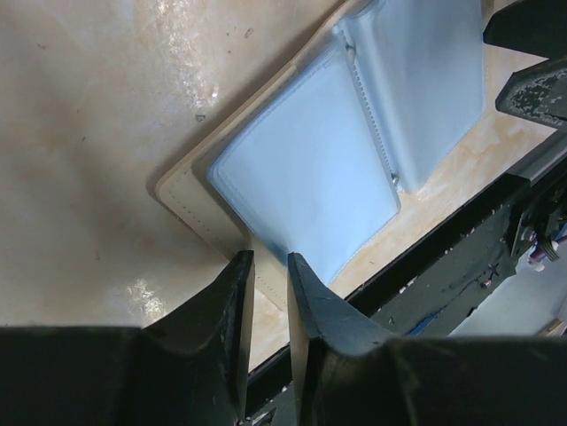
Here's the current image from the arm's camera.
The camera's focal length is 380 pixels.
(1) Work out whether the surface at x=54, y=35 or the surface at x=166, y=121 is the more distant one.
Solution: The surface at x=166, y=121
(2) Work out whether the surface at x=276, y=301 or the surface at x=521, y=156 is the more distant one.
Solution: The surface at x=521, y=156
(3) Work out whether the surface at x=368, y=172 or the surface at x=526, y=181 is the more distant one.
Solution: The surface at x=526, y=181
